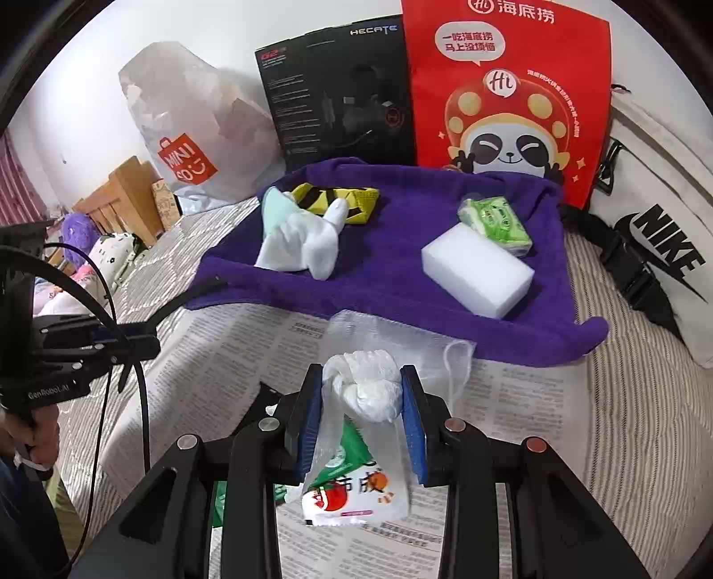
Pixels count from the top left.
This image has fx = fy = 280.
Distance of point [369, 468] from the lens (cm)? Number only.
14.4

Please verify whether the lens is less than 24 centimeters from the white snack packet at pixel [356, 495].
yes

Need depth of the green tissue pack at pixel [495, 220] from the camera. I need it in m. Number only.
0.230

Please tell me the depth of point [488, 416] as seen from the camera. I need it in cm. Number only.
15.5

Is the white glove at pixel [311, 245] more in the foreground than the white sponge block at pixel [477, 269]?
no

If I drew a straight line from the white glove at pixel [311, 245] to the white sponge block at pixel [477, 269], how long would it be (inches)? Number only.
5.5

